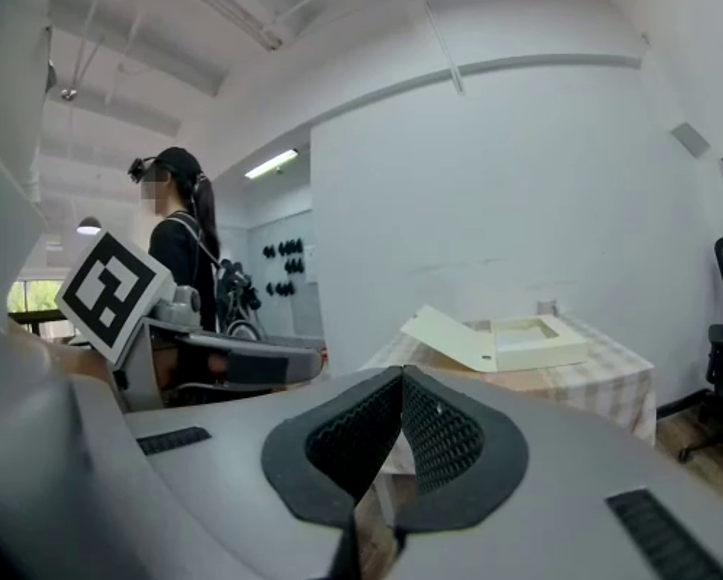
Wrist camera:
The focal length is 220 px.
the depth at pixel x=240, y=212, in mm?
It's 4416 millimetres away.
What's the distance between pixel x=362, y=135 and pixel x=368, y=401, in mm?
approx 1432 millimetres
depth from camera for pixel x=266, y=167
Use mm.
3211 millimetres from the camera.
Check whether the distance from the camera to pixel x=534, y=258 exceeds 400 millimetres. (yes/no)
Yes
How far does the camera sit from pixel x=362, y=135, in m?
Depth: 1.140 metres.
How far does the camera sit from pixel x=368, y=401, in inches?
Roughly 3.2 inches.
